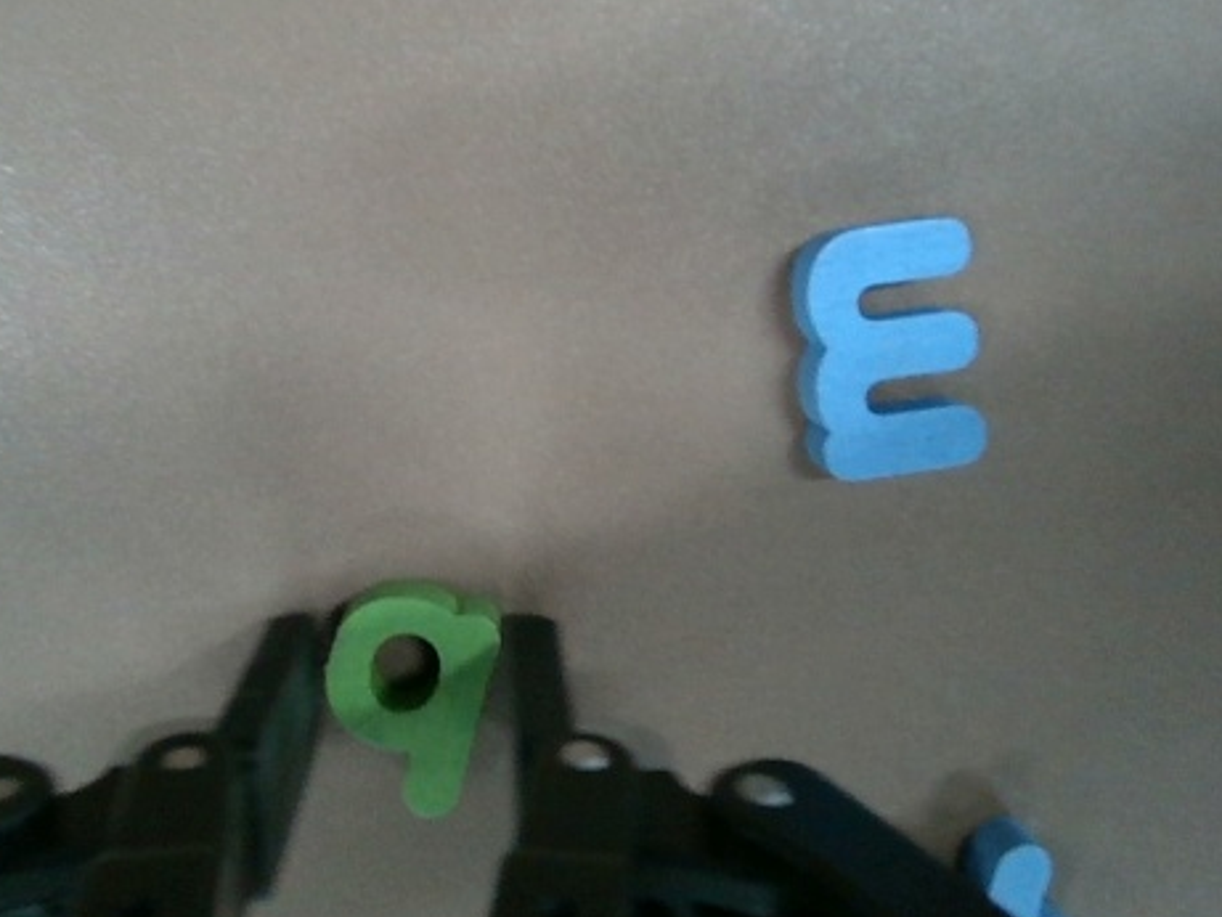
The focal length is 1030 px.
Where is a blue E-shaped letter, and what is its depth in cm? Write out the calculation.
Pixel: (860, 441)
Opposite edges: (804, 355), (976, 342)
Span in pixels = √((976 - 804)² + (355 - 342)²) = 172 px
Actual span ≈ 2.4 cm
Depth = focal length · actual span / span in pixels = 1030 · 2.4 / 172 = 14.4 cm
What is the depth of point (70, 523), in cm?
15.1
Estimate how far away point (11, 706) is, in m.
0.15
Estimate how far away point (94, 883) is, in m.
0.09
